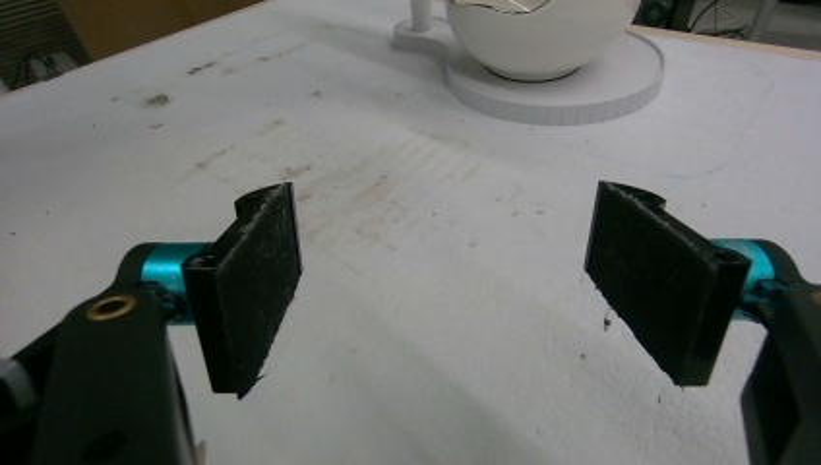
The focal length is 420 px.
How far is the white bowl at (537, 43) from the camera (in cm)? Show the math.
Real size ≈ 10.6 cm
Opposite edges: (457, 40), (612, 40)
Apparent size = 612 − 457 = 155 px
Distance from the camera = focal length × real size ÷ apparent size = 420 × 10.6 ÷ 155 = 28.7 cm
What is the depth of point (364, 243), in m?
0.23
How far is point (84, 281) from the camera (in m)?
0.23
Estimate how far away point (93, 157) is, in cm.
32.9
